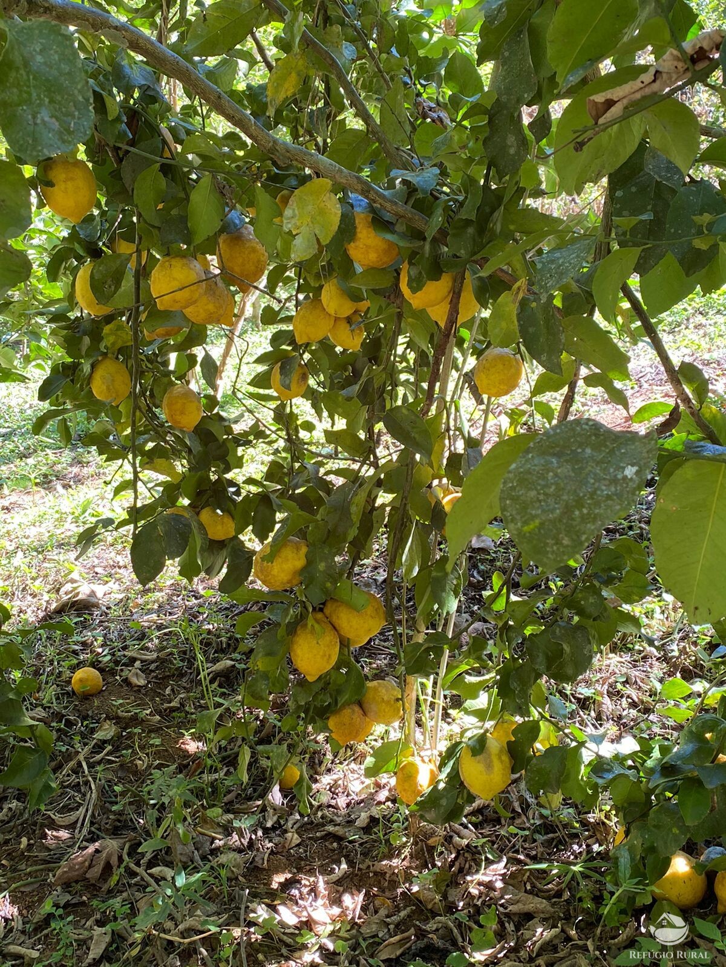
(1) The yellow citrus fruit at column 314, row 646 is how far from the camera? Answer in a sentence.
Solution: In this image, the depth of the yellow citrus fruit at column 314, row 646 is roughly 111.0 centimetres.
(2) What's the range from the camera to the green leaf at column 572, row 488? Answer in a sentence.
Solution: The depth of the green leaf at column 572, row 488 is 54.7 centimetres.
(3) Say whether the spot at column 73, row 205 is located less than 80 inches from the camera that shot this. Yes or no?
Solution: yes
